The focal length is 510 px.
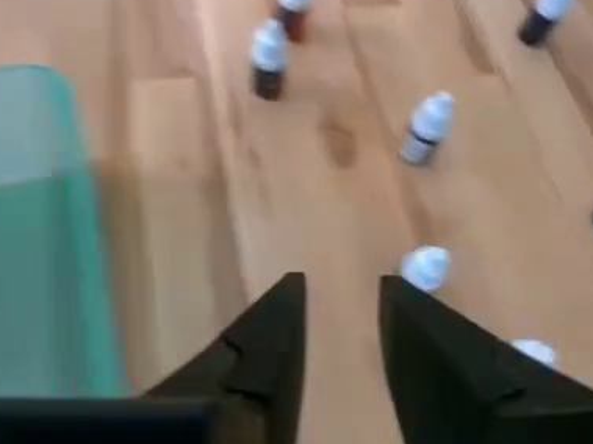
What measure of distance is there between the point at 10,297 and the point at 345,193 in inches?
6.53

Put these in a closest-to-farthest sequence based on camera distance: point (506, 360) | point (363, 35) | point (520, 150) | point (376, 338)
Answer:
1. point (506, 360)
2. point (376, 338)
3. point (520, 150)
4. point (363, 35)

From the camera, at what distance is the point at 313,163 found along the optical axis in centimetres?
27.3

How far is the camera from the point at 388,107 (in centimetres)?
29.4

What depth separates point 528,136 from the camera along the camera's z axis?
0.294 meters

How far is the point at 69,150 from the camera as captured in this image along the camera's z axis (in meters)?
0.262

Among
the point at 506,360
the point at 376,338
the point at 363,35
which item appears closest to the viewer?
the point at 506,360

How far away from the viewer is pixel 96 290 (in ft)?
0.766

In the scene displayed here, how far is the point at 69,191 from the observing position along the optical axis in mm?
252

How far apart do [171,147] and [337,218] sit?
0.311 ft

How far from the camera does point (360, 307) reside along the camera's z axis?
0.242 metres

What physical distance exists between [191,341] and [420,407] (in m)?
0.162

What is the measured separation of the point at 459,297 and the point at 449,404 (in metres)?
0.187

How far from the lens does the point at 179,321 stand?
23.1 centimetres

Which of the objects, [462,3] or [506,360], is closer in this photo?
[506,360]

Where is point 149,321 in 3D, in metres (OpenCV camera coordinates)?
(-0.066, 0.045, 0.230)

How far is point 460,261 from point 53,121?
0.224 metres

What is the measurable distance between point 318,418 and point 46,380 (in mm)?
116

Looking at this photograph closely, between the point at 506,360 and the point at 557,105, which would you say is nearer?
the point at 506,360

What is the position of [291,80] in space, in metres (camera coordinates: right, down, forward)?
(-0.003, -0.083, 0.295)

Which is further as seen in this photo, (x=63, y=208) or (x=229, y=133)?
(x=229, y=133)

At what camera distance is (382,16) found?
1.064 ft

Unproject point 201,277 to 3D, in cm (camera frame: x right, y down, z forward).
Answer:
(-4.5, 2.6, 24.0)
